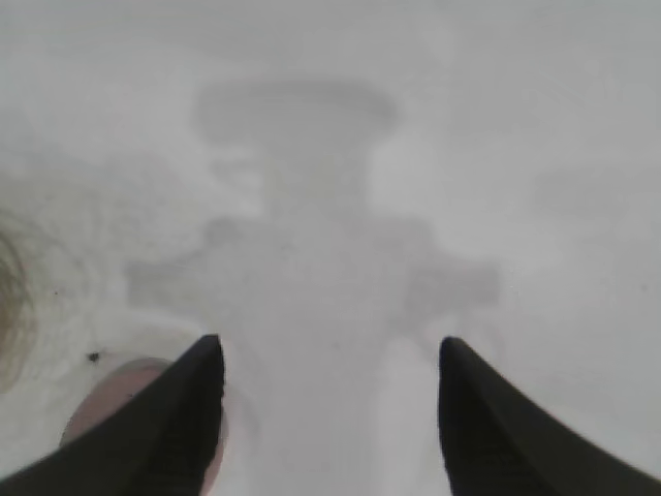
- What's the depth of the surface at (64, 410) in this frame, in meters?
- 0.235 m
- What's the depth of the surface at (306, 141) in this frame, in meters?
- 0.227 m
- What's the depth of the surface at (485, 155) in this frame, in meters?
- 0.232 m
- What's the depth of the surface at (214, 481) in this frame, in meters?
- 0.244 m
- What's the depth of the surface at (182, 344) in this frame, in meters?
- 0.234 m
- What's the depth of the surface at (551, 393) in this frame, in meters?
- 0.246 m
